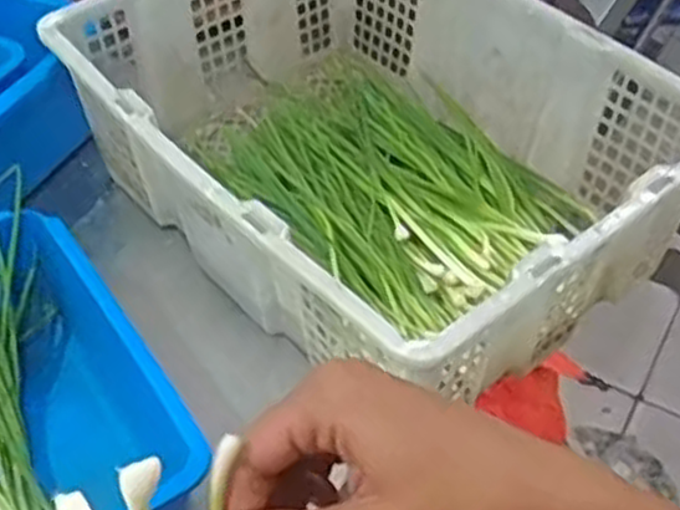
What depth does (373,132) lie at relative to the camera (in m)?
0.830

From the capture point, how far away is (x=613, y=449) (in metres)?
1.535

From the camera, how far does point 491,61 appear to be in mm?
841

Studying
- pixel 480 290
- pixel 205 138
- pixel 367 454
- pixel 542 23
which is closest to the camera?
pixel 367 454

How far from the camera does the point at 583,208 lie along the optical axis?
0.815 meters

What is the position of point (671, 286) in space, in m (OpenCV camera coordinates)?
(0.682, 0.065, 1.854)

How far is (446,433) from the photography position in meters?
0.316

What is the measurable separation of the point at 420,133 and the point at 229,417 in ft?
1.065

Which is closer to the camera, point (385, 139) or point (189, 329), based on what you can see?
point (189, 329)

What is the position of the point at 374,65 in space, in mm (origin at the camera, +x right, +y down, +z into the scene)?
(37, -201, 954)

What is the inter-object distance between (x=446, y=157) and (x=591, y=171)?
0.128 m

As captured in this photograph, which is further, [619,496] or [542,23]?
[542,23]

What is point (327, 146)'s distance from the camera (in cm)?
81.8

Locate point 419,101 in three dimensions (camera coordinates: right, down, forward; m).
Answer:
(0.080, -0.153, 0.899)

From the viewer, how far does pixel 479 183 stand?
807 mm

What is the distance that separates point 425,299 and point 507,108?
24.2 cm

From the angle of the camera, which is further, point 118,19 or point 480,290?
point 118,19

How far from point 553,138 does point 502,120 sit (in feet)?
0.206

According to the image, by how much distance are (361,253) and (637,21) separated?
5.060ft

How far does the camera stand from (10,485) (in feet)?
2.043

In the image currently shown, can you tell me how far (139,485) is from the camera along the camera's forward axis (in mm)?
320

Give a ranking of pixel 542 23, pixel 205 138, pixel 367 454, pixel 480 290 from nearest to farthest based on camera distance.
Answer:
pixel 367 454 → pixel 480 290 → pixel 542 23 → pixel 205 138

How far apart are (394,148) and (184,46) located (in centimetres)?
23.0
